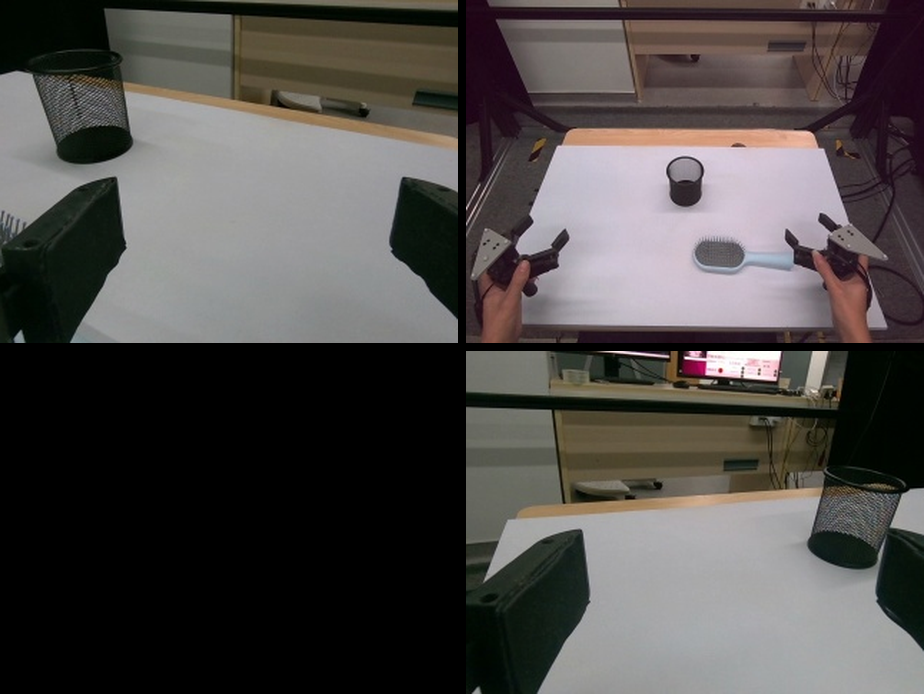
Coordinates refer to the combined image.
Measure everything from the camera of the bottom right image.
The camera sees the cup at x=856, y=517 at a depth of 0.33 metres.
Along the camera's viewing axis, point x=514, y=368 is 1.15 metres out.
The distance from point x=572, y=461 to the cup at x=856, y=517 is 1.31 metres.
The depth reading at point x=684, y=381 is 1.60 metres.
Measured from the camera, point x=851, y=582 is 0.33 metres away.
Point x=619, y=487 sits 2.01 metres from the camera.
